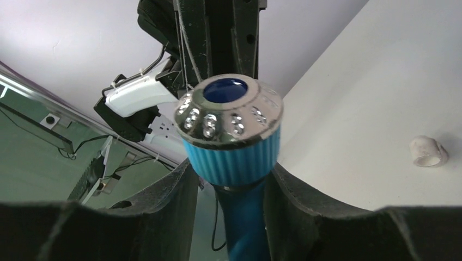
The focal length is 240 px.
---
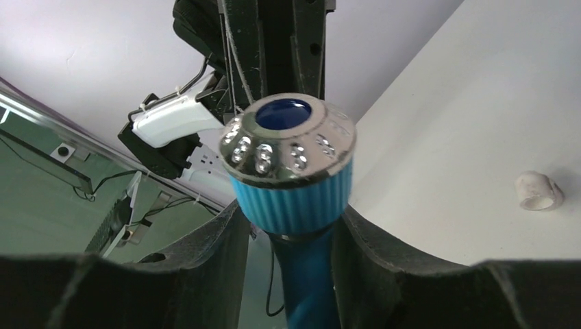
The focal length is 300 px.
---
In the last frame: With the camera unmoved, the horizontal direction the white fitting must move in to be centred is left.
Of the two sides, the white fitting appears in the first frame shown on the right.
